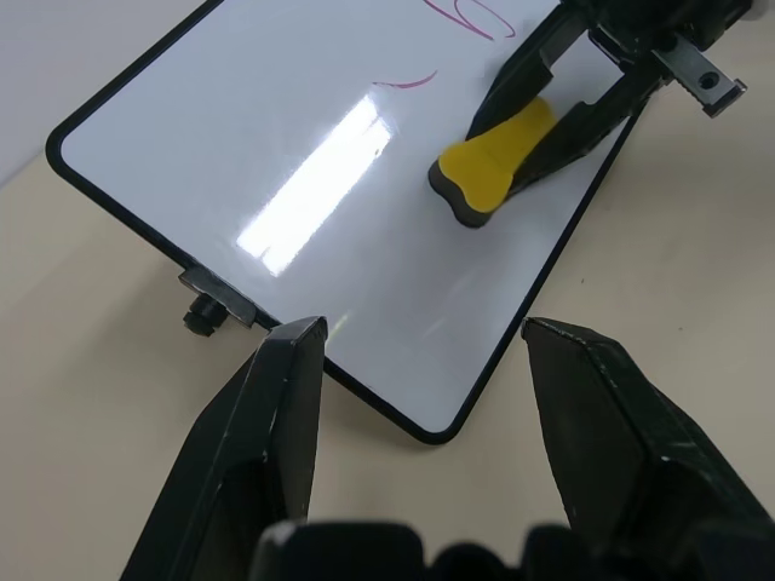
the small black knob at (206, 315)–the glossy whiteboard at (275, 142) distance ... 7 cm.
